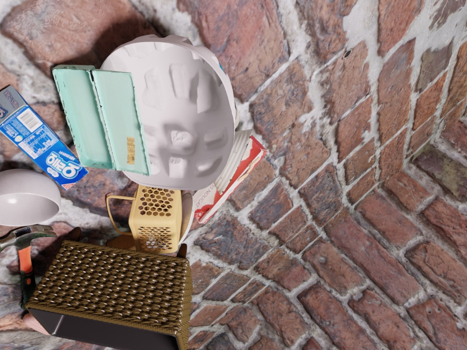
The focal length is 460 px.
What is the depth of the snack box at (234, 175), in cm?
123.3
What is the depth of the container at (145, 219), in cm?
107.3
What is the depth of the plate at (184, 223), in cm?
118.1
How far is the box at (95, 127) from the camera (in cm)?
71.6
